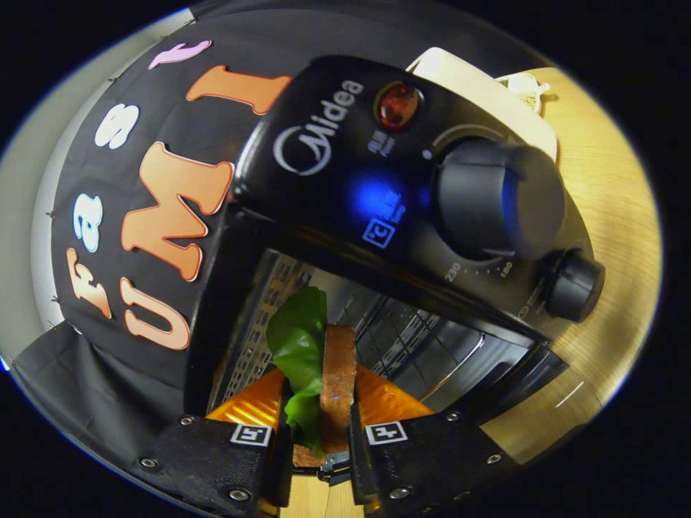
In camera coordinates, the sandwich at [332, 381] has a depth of 9.3 centimetres.
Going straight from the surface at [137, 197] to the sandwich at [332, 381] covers 69.8 centimetres.
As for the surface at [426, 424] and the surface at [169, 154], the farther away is the surface at [169, 154].
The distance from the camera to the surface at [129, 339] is 56.3 centimetres.
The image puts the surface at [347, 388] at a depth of 9.3 centimetres.
